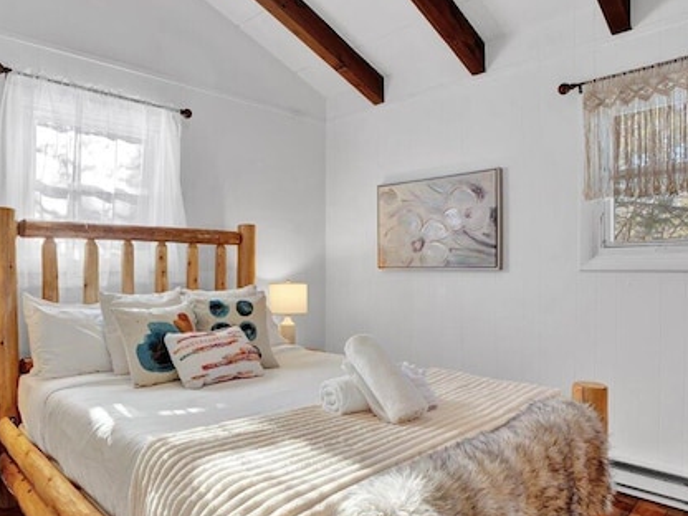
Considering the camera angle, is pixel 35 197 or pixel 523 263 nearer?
pixel 35 197

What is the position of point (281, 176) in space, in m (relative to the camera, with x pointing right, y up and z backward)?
(-0.46, 0.60, -3.89)

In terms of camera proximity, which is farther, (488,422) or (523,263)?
(523,263)

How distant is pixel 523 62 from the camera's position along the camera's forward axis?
3165 mm

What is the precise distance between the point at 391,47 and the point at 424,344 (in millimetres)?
1947

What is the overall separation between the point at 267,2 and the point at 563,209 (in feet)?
6.72

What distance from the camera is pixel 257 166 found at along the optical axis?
372cm

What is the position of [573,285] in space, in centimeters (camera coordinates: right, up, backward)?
(122, -15, -297)

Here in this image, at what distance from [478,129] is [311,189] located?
1.33 m

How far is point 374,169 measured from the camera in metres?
3.90

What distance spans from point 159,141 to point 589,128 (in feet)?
7.72

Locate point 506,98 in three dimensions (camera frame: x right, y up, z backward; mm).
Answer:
(938, 927, -3235)

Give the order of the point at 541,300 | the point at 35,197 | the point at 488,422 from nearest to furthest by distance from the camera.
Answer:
the point at 488,422 < the point at 35,197 < the point at 541,300

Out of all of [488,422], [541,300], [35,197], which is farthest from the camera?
[541,300]

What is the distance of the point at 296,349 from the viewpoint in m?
2.99

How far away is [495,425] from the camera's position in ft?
5.39

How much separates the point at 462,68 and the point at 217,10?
5.34 feet

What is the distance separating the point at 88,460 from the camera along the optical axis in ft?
5.21

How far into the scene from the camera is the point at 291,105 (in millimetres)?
3954

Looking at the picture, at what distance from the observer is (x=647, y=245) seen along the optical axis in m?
2.78

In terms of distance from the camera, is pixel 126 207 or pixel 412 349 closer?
pixel 126 207

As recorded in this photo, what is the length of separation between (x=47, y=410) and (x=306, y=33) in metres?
2.58

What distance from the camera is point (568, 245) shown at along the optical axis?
300 cm
